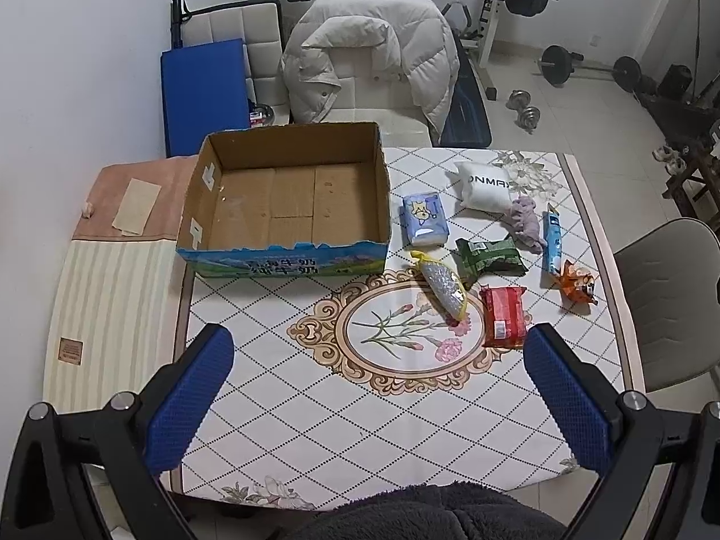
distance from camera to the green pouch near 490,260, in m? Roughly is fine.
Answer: It's roughly 0.56 m from the lens.
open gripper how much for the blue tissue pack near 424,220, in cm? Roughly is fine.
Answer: Looks like 8 cm.
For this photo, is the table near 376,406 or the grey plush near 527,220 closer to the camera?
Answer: The table is nearer.
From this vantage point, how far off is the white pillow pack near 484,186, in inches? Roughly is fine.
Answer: Somewhere near 24 in.
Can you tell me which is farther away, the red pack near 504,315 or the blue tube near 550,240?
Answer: It's the blue tube.
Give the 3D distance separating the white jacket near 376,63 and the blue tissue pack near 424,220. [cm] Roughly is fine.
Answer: I get 70 cm.
